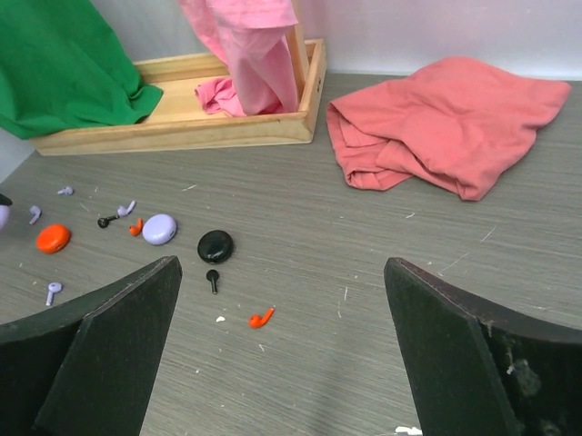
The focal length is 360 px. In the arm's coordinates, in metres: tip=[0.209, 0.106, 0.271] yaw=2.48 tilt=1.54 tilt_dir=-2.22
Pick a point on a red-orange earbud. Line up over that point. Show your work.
Red-orange earbud: at (255, 322)
Spot straight below the gripper: (339, 401)
Offset right in the picture: about -0.086 m
Offset up in the picture: about 0.085 m
Picture right, in the arm's axes = (cos(yaw), sin(yaw)) = (cos(2.48), sin(2.48)) = (-0.789, 0.614)
Picture up, in the arm's axes = (-sin(yaw), cos(yaw)) = (-0.614, -0.789)
Move = offset right * picture right + offset up * picture up = -0.086 * (-0.789, 0.614) + 0.085 * (-0.614, -0.789) = (0.016, -0.120) m
New position = tip + move = (0.209, 0.106) + (0.016, -0.120) = (0.225, -0.014) m
Length of the move = sqrt(0.016^2 + (-0.120)^2) = 0.121 m
Lined up already (within 0.02 m)? 0.121 >= 0.02, so no
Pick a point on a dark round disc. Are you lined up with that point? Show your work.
Dark round disc: at (216, 244)
Spot straight below the gripper: (339, 401)
Offset right in the picture: about -0.142 m
Offset up in the picture: about 0.190 m
Picture right, in the arm's axes = (cos(yaw), sin(yaw)) = (cos(2.48), sin(2.48)) = (-0.789, 0.614)
Picture up, in the arm's axes = (-sin(yaw), cos(yaw)) = (-0.614, -0.789)
Move = offset right * picture right + offset up * picture up = -0.142 * (-0.789, 0.614) + 0.190 * (-0.614, -0.789) = (-0.005, -0.237) m
New position = tip + move = (0.209, 0.106) + (-0.005, -0.237) = (0.204, -0.131) m
Length of the move = sqrt((-0.005)^2 + (-0.237)^2) = 0.237 m
Lined up (within 0.02 m)? 0.237 >= 0.02, so no
